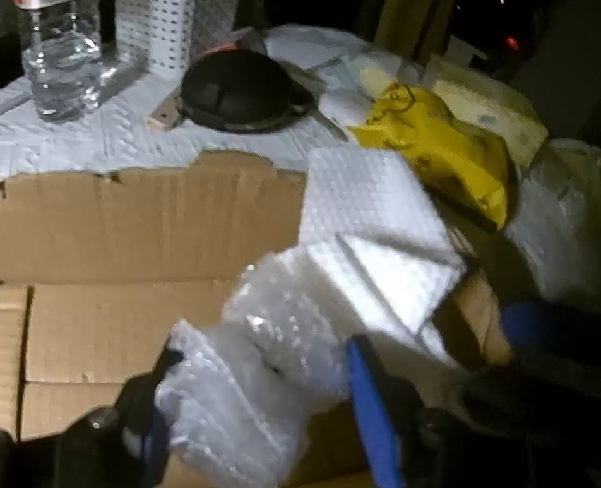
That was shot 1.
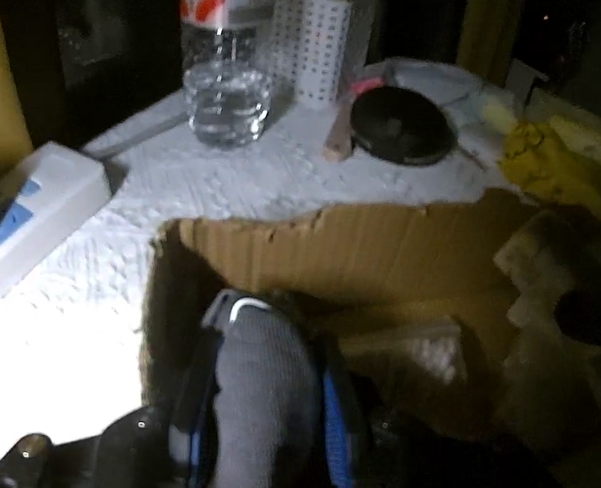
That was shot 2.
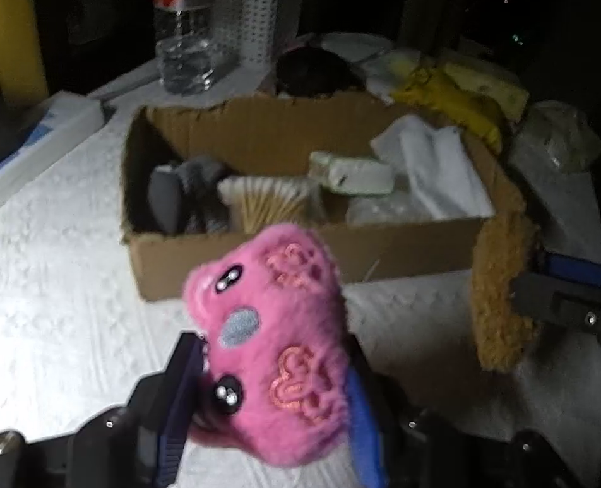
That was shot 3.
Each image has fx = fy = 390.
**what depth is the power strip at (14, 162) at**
249 millimetres

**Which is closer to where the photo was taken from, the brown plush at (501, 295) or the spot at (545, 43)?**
The brown plush at (501, 295)

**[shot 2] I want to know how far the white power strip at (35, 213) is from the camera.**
191 millimetres

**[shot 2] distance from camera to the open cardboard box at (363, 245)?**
174 millimetres

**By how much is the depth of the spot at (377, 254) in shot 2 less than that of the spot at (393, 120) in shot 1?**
83 millimetres

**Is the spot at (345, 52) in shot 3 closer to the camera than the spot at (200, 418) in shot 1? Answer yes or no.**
No

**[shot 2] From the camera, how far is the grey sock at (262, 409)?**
84 millimetres

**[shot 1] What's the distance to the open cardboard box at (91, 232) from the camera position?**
152 millimetres

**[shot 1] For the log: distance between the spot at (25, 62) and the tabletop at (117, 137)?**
101 millimetres

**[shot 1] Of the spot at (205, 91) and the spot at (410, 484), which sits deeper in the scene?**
The spot at (205, 91)

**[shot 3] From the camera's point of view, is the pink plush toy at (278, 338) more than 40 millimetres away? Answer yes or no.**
Yes

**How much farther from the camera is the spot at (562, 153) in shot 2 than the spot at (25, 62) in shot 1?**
65 millimetres

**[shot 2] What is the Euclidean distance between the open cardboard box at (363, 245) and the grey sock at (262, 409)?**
104 millimetres

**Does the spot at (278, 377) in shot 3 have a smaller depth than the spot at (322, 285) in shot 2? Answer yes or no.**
Yes

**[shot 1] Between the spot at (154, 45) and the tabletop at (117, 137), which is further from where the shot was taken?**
The spot at (154, 45)

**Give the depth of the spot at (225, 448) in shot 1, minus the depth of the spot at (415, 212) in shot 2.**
-89 millimetres

